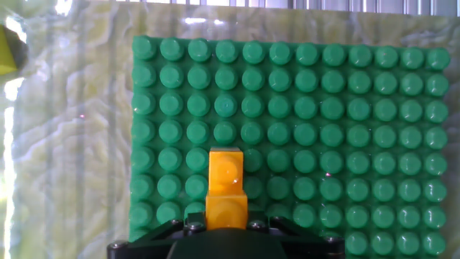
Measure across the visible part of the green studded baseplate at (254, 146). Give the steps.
Actual size ≈ 37.1 cm
Edges: (132, 141), (441, 154)
Size in the image = √((441 − 132)² + (154 − 141)²) = 309 px
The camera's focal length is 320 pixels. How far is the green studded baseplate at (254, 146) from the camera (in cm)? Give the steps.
Depth = focal length × actual size / size in the image = 320 × 37.1 / 309 = 38.4 cm
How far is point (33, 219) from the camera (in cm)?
41.9
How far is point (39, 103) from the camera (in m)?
0.421
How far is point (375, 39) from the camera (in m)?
0.455
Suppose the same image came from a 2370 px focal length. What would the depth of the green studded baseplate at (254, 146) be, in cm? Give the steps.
Depth = focal length × actual size / size in the image = 2370 × 37.1 / 309 = 284.6 cm
